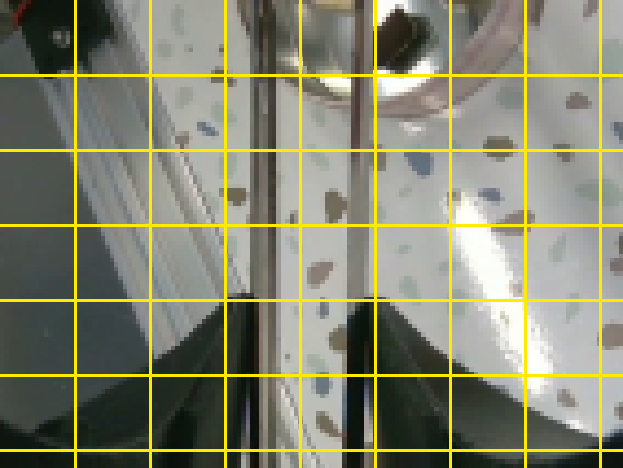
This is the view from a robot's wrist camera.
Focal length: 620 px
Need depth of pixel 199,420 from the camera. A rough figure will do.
Around 0.08 metres

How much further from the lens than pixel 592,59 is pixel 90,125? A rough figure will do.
Around 0.15 metres

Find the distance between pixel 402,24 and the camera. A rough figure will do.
Around 0.31 metres

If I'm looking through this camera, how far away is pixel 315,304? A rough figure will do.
Around 0.37 metres

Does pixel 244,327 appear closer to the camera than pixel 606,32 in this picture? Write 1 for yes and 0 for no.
1

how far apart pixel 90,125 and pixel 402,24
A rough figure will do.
Around 0.24 metres

